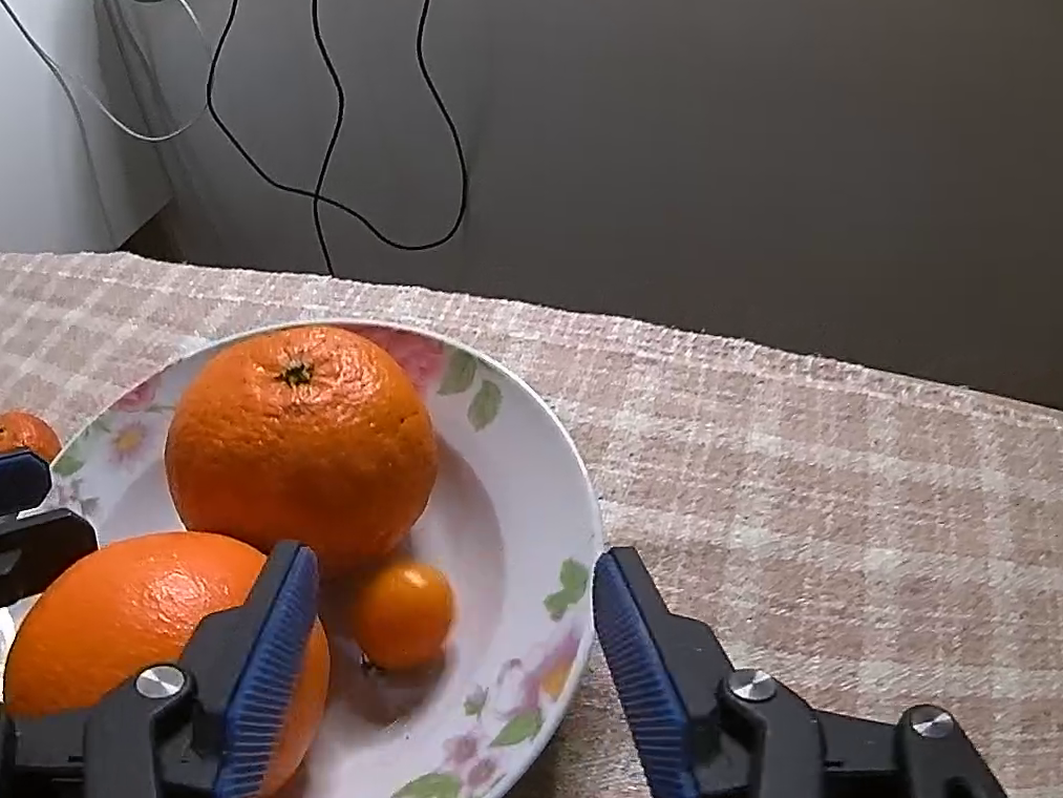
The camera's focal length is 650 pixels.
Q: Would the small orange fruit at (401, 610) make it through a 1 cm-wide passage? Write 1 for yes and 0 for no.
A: 0
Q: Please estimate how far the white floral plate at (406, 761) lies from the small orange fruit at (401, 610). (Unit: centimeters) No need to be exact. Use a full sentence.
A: The straight-line distance between the white floral plate at (406, 761) and the small orange fruit at (401, 610) is 4 cm.
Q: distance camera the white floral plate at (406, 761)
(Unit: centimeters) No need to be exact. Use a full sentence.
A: The camera is separated from the white floral plate at (406, 761) by 13 cm.
